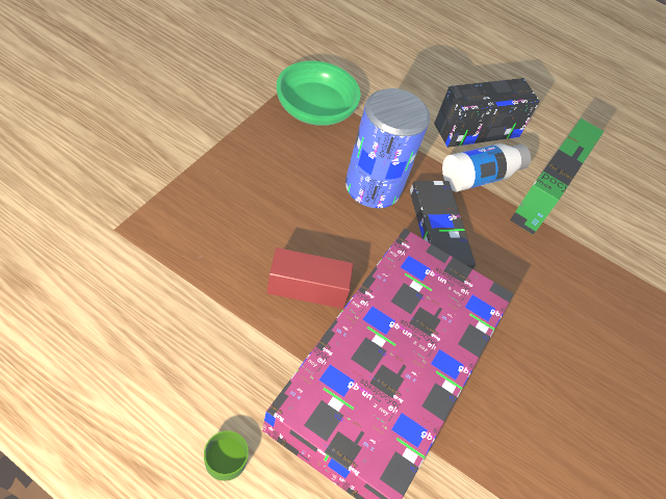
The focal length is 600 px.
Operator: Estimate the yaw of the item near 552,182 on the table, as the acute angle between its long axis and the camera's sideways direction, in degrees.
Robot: 54
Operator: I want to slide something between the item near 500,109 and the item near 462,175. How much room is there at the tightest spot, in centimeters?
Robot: 3.0
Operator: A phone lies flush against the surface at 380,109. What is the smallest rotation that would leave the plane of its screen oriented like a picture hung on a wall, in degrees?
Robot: 90
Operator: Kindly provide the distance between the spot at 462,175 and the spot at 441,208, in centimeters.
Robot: 4.8
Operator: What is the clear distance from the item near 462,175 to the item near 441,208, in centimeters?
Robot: 0.8
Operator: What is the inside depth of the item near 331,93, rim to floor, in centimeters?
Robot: 2.2
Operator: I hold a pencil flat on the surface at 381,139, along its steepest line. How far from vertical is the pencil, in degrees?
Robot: 0
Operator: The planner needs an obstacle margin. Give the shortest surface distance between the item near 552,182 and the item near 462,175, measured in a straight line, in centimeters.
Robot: 1.8
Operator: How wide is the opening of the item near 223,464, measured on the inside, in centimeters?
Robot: 3.3
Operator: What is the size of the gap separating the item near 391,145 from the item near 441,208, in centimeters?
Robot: 1.0
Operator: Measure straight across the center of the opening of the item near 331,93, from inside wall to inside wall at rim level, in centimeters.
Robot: 9.5
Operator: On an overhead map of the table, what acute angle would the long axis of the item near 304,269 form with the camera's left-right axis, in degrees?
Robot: 8
